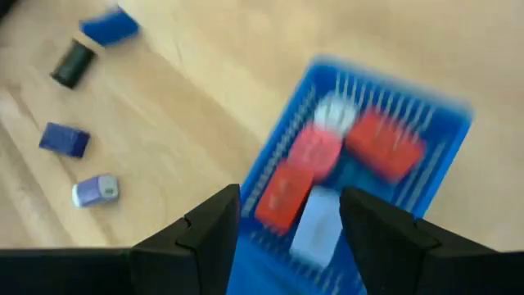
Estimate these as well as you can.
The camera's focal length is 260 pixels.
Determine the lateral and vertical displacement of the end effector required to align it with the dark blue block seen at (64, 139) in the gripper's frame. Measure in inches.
left: 10.3 in, then down: 2.0 in
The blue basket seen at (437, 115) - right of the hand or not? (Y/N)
Y
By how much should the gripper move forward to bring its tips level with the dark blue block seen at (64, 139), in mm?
216 mm
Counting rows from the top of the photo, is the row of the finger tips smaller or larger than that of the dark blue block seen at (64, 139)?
larger
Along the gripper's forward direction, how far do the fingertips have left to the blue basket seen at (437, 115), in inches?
2.9 in
